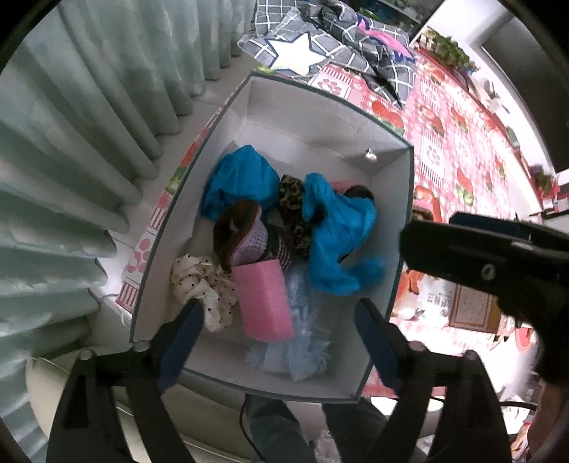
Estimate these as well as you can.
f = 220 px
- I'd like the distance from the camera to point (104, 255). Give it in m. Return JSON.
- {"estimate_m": 0.639}
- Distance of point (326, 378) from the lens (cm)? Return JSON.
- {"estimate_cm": 18.7}
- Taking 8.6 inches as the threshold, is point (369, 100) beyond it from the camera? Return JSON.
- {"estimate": true}
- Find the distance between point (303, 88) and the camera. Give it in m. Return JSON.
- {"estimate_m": 0.190}
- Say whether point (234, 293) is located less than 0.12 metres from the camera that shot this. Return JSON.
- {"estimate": false}
